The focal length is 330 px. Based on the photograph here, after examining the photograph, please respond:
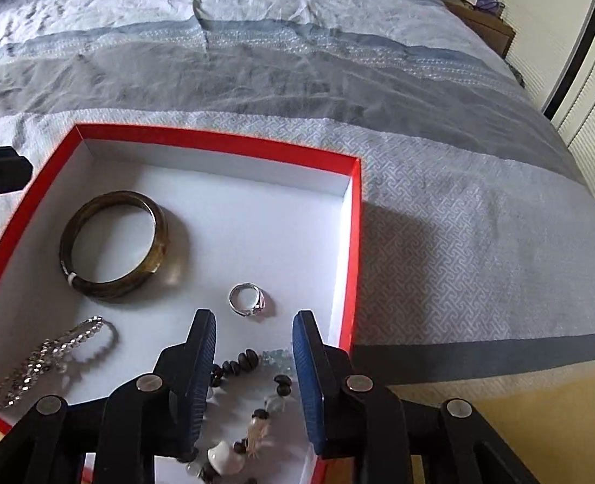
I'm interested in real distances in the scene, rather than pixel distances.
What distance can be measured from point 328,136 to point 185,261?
148 mm

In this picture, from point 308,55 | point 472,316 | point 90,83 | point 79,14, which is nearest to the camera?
point 472,316

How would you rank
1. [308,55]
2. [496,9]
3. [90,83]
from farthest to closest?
[496,9]
[308,55]
[90,83]

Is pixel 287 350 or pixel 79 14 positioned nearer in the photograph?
pixel 287 350

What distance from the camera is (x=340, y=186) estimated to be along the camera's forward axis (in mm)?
216

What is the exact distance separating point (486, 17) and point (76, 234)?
1.651 metres

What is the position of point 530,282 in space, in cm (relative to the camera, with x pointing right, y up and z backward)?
(18.0, -3.2, -21.0)

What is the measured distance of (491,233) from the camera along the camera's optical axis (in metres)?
0.227

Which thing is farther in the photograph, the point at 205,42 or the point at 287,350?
the point at 205,42

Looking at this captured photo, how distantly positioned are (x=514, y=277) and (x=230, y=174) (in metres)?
0.220

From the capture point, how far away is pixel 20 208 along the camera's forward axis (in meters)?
0.155

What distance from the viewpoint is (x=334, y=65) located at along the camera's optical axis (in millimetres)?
335

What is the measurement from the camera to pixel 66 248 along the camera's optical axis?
17.8 cm

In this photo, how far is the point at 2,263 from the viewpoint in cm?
14.3

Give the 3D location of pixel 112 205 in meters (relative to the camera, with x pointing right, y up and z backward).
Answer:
(-0.126, 0.025, -0.202)

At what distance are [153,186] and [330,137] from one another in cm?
14.0

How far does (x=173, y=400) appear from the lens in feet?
0.231

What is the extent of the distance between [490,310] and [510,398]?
61 mm

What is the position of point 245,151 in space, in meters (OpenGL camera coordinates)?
(-0.032, 0.058, -0.205)

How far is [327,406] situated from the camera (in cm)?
7.4

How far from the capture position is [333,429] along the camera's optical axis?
69 mm

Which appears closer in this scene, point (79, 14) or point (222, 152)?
point (222, 152)

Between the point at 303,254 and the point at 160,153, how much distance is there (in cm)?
12.0
